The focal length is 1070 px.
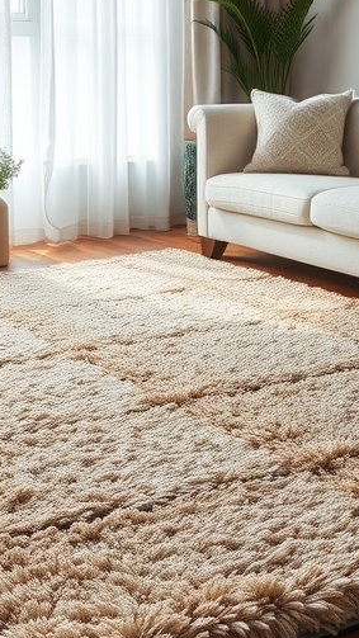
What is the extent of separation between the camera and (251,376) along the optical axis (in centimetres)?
294

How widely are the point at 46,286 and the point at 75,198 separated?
4.14 feet

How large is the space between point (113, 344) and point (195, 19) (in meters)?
2.75

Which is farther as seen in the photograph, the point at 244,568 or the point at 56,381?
the point at 56,381

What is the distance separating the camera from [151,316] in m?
3.66

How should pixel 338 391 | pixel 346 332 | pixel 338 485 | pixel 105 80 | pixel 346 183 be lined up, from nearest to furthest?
pixel 338 485
pixel 338 391
pixel 346 332
pixel 346 183
pixel 105 80

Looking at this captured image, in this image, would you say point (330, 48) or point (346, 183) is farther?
point (330, 48)

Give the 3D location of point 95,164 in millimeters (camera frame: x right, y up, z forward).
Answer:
(-428, 788, 5428)

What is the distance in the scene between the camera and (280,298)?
12.9ft

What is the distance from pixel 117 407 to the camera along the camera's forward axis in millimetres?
2698

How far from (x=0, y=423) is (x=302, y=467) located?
2.47 ft

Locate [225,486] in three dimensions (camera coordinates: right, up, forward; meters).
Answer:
(0.09, -0.33, 2.20)

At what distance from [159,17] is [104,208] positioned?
3.42 ft

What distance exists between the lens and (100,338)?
3373 millimetres

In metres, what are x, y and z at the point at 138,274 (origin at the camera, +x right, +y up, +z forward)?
(-0.17, 0.18, 4.41)

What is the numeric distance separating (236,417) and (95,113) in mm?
3106

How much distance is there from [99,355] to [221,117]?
1875 mm

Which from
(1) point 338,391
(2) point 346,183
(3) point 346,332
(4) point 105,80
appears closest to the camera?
(1) point 338,391

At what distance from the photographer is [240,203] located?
446 cm

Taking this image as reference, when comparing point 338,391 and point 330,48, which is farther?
point 330,48

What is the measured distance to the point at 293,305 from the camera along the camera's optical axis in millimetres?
3819

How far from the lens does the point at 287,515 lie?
205 cm

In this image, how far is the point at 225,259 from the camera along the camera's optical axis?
4872 millimetres
